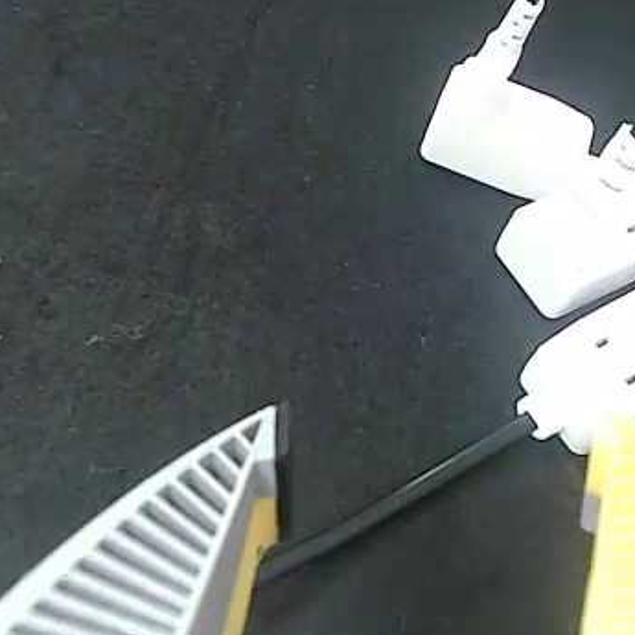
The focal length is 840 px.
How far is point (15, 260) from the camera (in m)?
0.222
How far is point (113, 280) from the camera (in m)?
0.223
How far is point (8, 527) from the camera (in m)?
0.187
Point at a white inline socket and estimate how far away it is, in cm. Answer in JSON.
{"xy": [575, 245], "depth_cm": 22.8}
